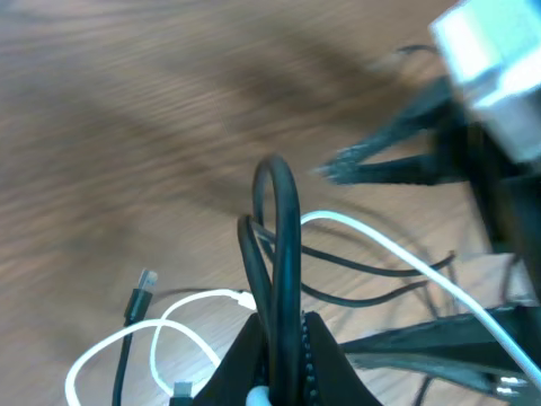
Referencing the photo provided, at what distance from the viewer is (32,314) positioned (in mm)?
300

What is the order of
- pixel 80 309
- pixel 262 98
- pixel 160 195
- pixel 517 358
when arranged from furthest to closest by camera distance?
1. pixel 262 98
2. pixel 160 195
3. pixel 80 309
4. pixel 517 358

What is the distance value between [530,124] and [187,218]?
0.302 metres

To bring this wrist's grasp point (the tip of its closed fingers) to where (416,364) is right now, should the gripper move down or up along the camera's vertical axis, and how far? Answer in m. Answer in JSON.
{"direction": "down", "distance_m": 0.027}

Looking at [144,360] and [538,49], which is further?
[144,360]

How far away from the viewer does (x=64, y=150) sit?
0.342 meters

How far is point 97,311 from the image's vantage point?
1.025ft

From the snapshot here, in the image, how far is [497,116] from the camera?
0.302 ft

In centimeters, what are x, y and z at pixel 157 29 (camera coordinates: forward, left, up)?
(40.1, 12.3, 18.8)

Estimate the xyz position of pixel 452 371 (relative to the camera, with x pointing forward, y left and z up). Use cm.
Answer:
(12.8, -6.6, -6.1)

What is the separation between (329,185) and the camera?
402 mm

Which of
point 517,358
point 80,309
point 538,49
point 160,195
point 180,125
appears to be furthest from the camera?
point 180,125

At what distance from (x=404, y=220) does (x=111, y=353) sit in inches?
12.69

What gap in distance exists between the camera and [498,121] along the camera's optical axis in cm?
9.3

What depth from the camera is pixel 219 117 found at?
39.1 centimetres

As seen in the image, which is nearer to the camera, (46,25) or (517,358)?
(517,358)

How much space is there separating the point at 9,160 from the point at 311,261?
29.1 centimetres

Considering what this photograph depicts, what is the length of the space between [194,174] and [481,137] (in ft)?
0.860

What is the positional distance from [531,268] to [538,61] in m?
0.069

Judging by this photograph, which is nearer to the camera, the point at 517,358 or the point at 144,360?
the point at 517,358

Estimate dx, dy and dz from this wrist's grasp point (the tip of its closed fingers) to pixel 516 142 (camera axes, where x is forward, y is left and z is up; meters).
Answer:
(0.003, -0.065, 0.050)

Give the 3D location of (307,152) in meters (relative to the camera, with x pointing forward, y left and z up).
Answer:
(0.406, -0.041, 0.056)

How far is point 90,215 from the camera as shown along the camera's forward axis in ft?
1.089

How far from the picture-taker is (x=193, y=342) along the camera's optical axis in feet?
1.065

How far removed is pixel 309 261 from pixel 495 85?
0.976 ft

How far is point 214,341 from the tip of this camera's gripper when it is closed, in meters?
0.256

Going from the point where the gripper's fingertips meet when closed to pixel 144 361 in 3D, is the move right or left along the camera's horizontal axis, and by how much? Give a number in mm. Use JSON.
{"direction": "left", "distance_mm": 109}
